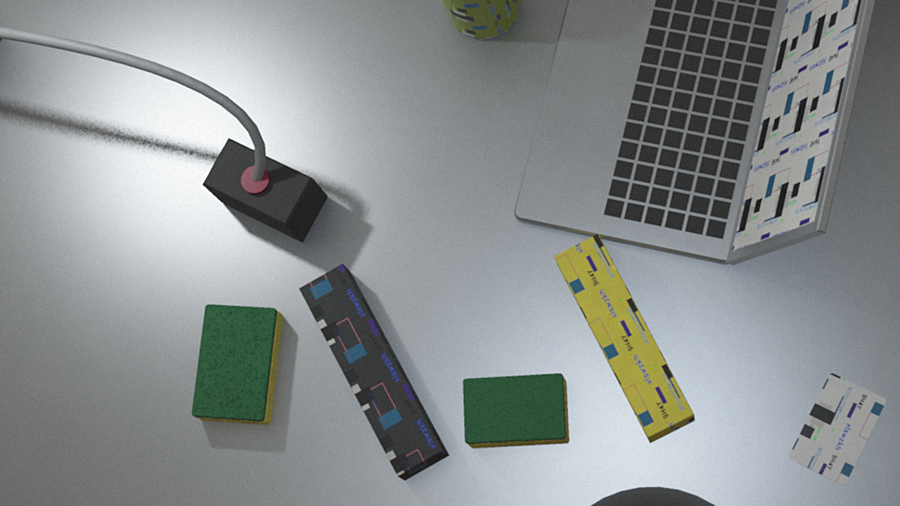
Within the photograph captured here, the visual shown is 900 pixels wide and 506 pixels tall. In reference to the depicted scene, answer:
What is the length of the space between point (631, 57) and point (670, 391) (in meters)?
0.325

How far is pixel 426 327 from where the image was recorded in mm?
1540

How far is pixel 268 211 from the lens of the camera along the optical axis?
59.98 inches

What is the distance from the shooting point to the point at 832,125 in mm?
1350

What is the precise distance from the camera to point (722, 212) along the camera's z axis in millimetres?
1508

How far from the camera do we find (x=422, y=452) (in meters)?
1.476

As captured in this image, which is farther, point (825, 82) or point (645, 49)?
point (645, 49)

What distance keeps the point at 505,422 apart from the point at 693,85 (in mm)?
362

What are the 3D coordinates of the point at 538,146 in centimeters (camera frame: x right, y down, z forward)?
(8.3, -10.0, 155.3)

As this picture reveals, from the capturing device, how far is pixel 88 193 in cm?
162.9

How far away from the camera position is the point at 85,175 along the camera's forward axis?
1.634 m

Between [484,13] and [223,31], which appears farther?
[223,31]

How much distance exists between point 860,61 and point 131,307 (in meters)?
0.717

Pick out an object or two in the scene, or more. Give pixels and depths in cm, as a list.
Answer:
- laptop (695, 123): 153.3 cm
- sponge (515, 410): 147.0 cm

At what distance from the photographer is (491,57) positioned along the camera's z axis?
159.5 centimetres

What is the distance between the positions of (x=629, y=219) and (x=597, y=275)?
0.070 meters

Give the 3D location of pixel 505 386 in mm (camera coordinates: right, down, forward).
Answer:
(49, 119, 1477)
